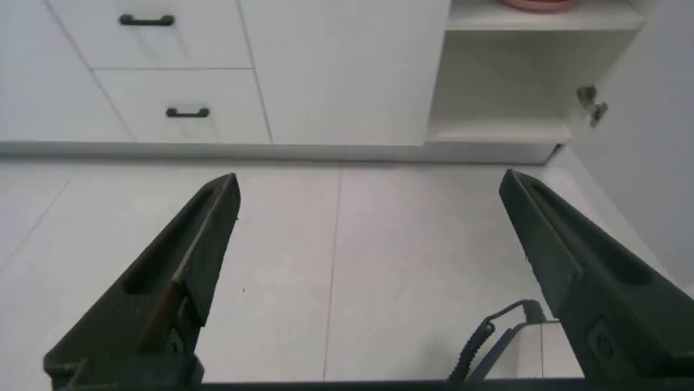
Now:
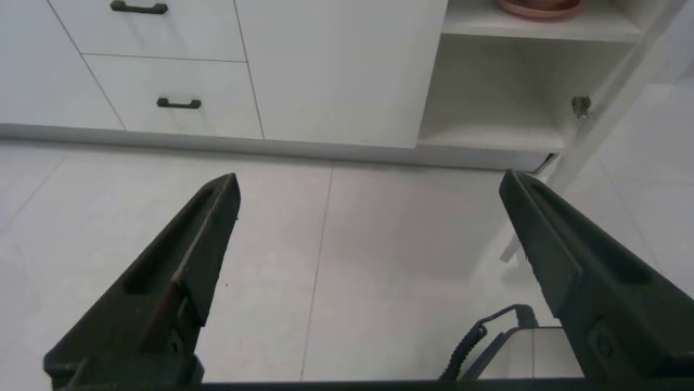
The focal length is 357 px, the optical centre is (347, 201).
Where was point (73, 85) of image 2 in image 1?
[83, 100]
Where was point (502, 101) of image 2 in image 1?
[507, 95]
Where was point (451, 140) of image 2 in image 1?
[458, 136]
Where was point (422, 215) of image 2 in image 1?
[433, 212]
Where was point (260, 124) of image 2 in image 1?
[269, 129]
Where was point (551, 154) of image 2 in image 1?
[558, 145]
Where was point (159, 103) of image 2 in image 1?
[169, 114]
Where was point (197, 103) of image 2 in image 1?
[206, 112]
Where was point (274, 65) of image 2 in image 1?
[281, 70]
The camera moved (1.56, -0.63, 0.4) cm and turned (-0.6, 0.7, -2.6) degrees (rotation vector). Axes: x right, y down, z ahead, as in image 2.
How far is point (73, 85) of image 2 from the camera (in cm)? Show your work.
Match in image 1: (83, 100)
Lens distortion: small
Without the rotation = (83, 100) rotated by (0.6, -0.7, 2.6) degrees = (80, 83)
Shift in x = 80 − 73 = 7 px, too small to triangulate
Estimated depth ≈ 80.7 cm
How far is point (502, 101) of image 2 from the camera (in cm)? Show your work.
Match in image 1: (507, 95)
Lens distortion: small
Without the rotation = (507, 95) rotated by (0.6, -0.7, 2.6) degrees = (507, 99)
Shift in x = 507 − 502 = 5 px, too small to triangulate
Estimated depth ≈ 96.7 cm
